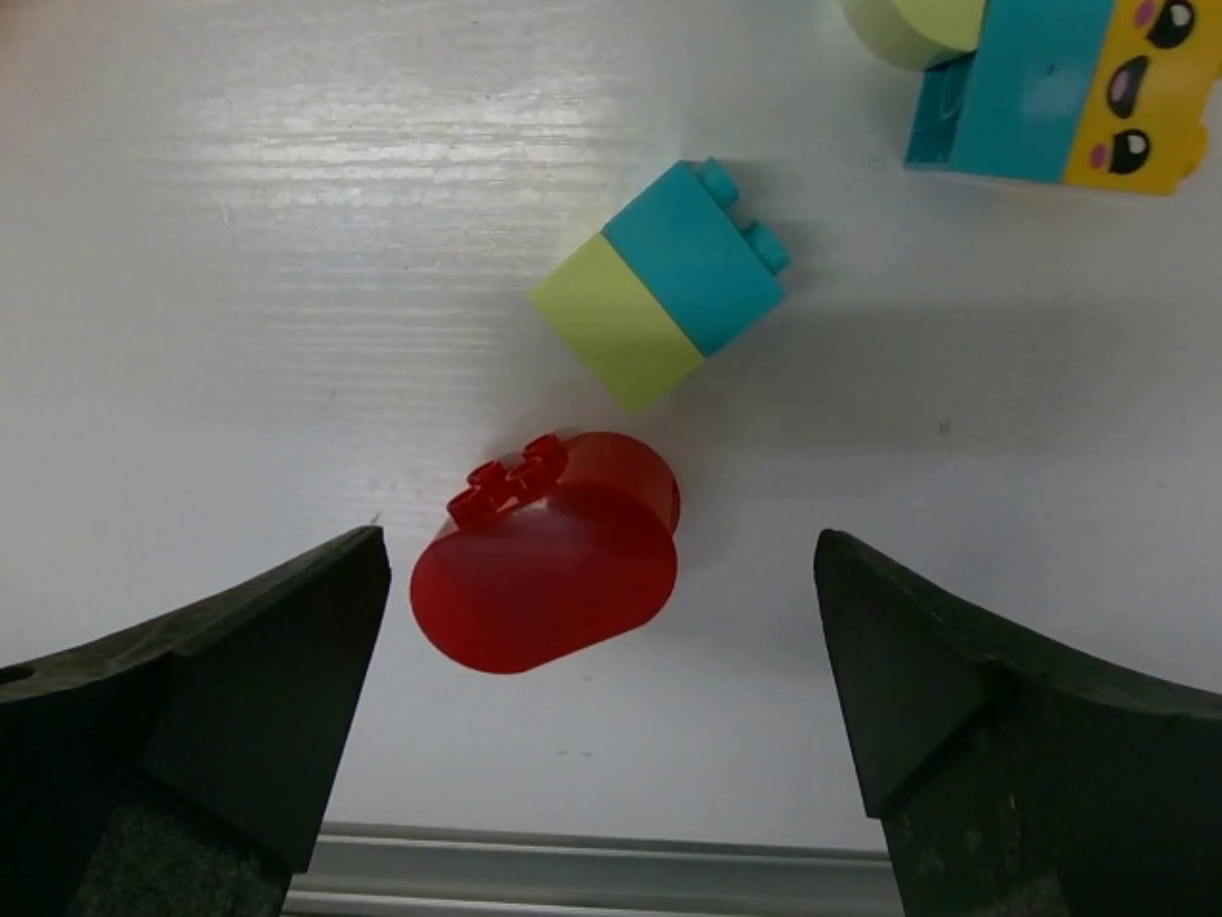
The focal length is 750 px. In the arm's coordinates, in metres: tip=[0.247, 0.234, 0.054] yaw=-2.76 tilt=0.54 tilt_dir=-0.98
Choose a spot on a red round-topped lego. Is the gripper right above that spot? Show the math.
Red round-topped lego: at (554, 558)
Spot straight below the gripper: (606, 528)
Error right in the picture ≈ -0.011 m
Error up in the picture ≈ -0.008 m
Picture right, in the arm's axes = (cos(yaw), sin(yaw)) = (cos(-2.76), sin(-2.76)) = (-0.928, -0.372)
Picture up, in the arm's axes = (-sin(yaw), cos(yaw)) = (0.372, -0.928)
Move = error right * picture right + error up * picture up = -0.011 * (-0.928, -0.372) + (-0.008) * (0.372, -0.928) = (0.007, 0.012) m
Goal = tip + move = (0.247, 0.234) + (0.007, 0.012) = (0.254, 0.246) m
Distance to move = sqrt(0.007^2 + 0.012^2) = 0.014 m
Lined up (within 0.02 m)? 0.014 < 0.02, so yes
